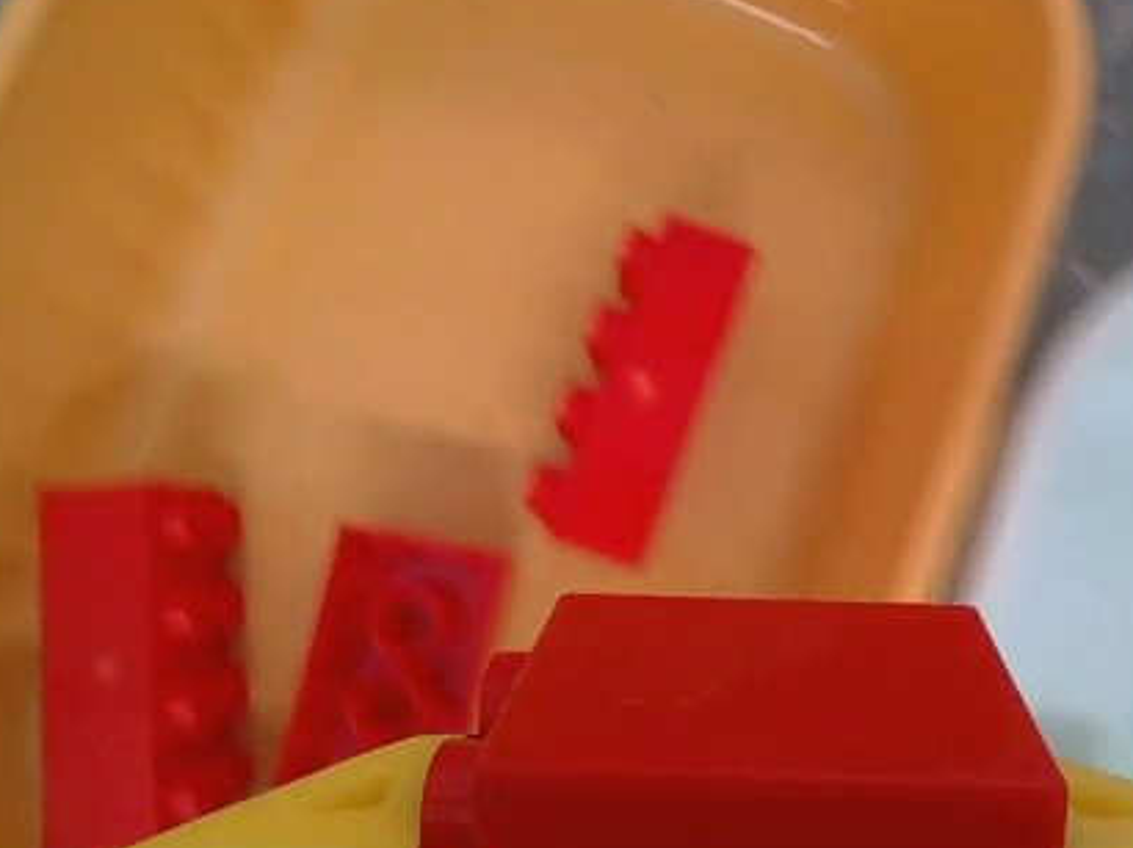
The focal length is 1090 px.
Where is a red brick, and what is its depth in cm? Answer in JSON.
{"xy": [747, 763], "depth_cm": 6.1}
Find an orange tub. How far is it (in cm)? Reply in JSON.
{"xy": [996, 294], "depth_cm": 17.3}
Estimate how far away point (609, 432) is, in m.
0.19
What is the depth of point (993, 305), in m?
0.17
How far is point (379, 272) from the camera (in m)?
0.23
